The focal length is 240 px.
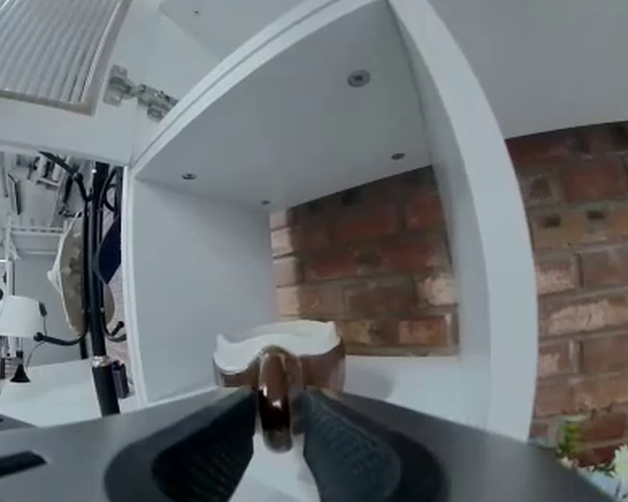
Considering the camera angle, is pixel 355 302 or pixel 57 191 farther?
pixel 57 191

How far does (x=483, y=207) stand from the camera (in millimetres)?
72

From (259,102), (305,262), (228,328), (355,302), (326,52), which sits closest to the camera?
(326,52)

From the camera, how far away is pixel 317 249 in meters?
0.443

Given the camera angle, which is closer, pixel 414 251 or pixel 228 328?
pixel 228 328

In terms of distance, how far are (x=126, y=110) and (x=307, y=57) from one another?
230mm

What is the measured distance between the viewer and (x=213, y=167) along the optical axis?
0.227 meters

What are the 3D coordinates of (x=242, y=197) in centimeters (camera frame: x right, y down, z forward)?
(-9.4, -7.3, 31.6)

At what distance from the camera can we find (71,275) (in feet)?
1.290

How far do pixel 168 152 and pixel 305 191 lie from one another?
183 millimetres

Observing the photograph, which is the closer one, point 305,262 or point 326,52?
point 326,52

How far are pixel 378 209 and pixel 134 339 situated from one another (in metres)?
0.376

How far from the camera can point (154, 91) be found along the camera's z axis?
0.791 feet

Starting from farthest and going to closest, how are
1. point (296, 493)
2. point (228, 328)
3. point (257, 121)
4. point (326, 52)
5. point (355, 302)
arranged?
point (355, 302), point (228, 328), point (257, 121), point (326, 52), point (296, 493)

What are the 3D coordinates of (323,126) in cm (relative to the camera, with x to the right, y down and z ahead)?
(1.0, -10.4, 19.5)

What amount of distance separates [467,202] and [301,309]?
0.396m

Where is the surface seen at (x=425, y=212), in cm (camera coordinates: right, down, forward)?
(16.8, -5.9, 36.0)

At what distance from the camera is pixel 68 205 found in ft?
6.348

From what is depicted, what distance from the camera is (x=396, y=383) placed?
0.220m

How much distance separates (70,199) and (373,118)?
3.241m

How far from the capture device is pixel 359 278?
0.404m

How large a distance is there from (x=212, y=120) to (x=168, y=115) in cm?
5.5

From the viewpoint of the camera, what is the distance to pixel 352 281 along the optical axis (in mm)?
408
